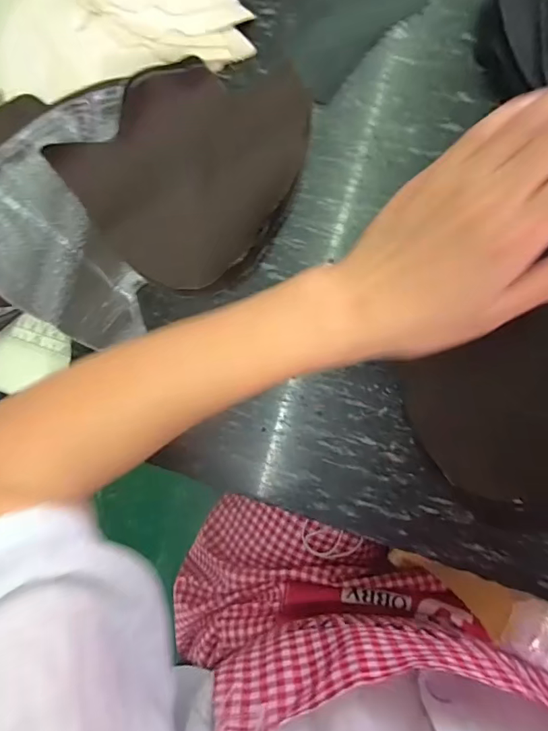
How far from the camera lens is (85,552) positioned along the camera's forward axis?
21.4 centimetres

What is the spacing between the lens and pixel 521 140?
206 mm

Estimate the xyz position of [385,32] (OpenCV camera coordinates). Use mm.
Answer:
(73, -218, 299)

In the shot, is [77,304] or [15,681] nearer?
[15,681]

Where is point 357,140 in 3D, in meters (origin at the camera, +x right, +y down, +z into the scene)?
(0.054, -0.147, 0.302)

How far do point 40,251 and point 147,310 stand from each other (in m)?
0.087

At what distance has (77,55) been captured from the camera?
0.296 m

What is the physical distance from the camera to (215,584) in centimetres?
46.8

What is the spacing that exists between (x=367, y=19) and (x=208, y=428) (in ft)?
0.956

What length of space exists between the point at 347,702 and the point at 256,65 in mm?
375

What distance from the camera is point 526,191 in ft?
0.666

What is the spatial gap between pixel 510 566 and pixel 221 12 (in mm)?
399

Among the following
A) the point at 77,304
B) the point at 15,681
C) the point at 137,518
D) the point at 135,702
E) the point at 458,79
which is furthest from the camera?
the point at 137,518

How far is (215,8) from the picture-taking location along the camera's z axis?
29.6 centimetres

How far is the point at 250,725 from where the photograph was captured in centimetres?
23.3

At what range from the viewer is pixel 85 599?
0.683 feet

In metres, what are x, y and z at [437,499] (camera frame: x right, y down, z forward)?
(0.103, 0.084, 0.308)

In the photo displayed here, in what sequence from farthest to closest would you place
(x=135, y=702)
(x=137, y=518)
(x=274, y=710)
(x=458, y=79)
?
(x=137, y=518), (x=458, y=79), (x=274, y=710), (x=135, y=702)

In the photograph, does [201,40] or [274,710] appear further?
[201,40]

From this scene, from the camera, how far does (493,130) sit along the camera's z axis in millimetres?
217

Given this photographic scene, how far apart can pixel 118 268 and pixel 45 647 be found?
0.739 feet

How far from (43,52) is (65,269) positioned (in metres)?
0.143

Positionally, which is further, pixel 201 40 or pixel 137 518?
pixel 137 518
